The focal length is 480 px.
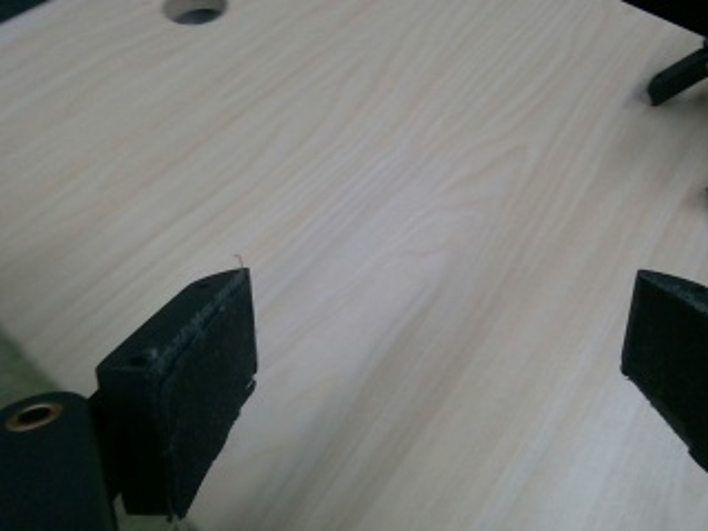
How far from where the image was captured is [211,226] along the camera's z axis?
0.938ft

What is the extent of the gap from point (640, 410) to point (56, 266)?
1.035ft

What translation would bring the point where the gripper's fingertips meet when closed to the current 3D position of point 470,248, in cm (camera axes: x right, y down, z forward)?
(4.8, -1.7, 16.4)

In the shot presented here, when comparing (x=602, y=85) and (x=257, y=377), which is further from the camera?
(x=602, y=85)

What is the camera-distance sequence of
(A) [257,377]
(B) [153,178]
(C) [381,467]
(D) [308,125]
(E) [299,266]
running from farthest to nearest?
(D) [308,125], (B) [153,178], (E) [299,266], (A) [257,377], (C) [381,467]

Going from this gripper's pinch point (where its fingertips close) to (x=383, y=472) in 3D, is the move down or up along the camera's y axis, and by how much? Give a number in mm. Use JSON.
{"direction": "down", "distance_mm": 87}

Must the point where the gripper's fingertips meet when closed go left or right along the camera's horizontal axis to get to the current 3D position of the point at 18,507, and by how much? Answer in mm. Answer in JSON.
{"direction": "left", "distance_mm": 53}

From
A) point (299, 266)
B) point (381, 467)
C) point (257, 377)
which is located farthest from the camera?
point (299, 266)

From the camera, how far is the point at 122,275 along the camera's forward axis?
271 mm

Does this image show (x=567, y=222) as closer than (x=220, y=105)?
Yes

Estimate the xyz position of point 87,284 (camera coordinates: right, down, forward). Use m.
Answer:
(-0.141, 0.010, 0.269)

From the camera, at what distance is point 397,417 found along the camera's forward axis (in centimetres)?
23.0

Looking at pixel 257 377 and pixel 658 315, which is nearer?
pixel 658 315

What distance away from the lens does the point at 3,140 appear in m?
0.319

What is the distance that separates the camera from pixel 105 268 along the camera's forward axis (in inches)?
10.74

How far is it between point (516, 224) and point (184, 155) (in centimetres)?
21.1

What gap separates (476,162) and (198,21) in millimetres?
250

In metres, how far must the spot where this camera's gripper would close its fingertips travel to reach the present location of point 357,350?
0.141

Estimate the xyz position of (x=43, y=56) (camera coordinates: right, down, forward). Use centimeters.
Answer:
(-21.8, -14.8, 35.9)

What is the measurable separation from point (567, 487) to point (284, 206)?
0.212 meters

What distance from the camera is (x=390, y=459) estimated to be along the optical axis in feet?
0.725

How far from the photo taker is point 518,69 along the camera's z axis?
1.170 ft

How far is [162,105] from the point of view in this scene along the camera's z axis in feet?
1.100

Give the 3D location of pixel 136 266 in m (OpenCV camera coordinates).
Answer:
(-0.118, 0.001, 0.273)

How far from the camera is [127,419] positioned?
0.067 m

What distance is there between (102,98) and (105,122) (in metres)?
0.024

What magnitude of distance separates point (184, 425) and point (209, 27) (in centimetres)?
37.8
